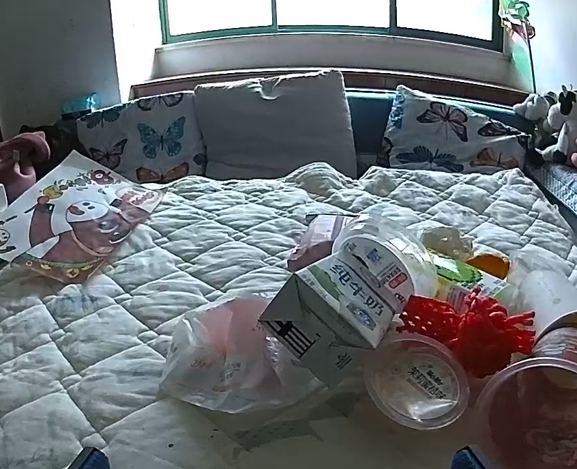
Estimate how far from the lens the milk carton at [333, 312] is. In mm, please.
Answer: 233 mm
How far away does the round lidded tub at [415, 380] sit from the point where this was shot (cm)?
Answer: 24.3 cm
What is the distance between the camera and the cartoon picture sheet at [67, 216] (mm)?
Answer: 516 mm
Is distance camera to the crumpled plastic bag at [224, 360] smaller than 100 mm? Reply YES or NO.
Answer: NO
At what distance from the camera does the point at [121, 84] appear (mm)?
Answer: 1853 mm
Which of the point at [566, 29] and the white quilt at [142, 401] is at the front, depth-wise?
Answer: The white quilt at [142, 401]
